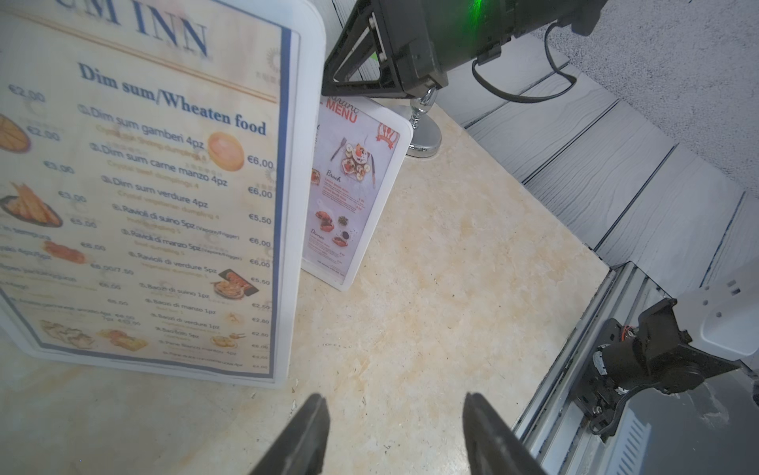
- how far r the fingers from the large rack seen at (306, 165)
[centimeters]
- ~11.8 cm
- how far r the fingers from the larger menu seen at (144, 197)
[centimeters]
- ~17.5 cm
